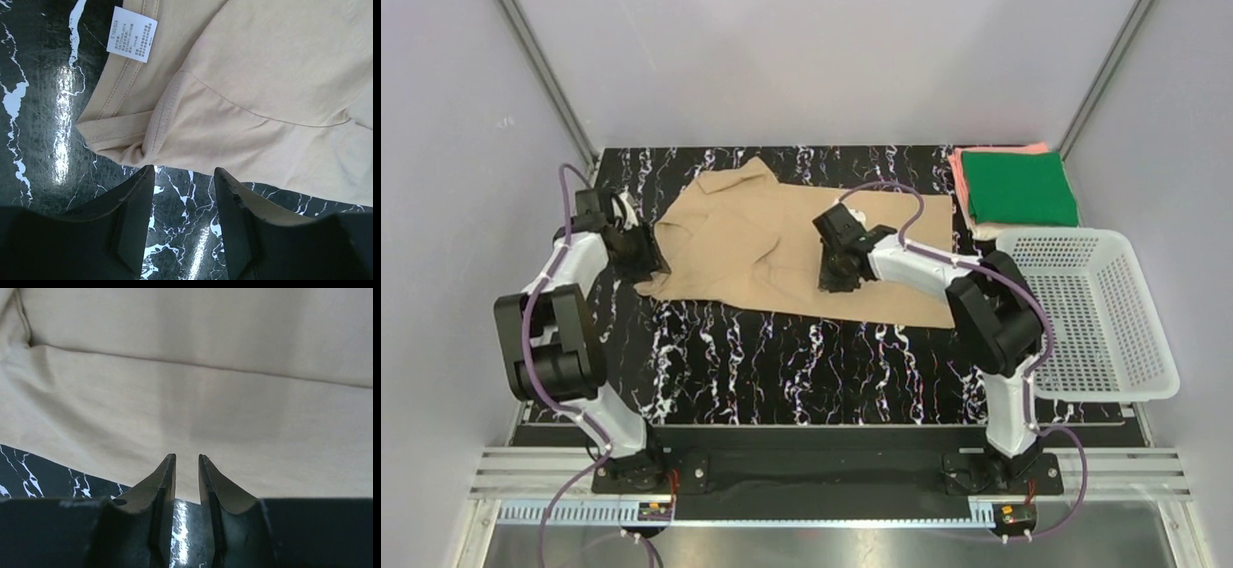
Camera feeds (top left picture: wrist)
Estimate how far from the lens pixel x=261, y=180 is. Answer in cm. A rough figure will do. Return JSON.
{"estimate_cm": 26}
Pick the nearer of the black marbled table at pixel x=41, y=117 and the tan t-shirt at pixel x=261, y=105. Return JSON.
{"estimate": "black marbled table"}
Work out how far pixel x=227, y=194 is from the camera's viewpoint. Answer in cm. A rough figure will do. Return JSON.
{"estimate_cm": 10}
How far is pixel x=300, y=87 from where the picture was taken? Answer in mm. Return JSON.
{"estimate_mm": 234}
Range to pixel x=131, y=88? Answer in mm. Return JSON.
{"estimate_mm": 182}
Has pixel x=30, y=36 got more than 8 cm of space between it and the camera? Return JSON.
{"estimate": true}
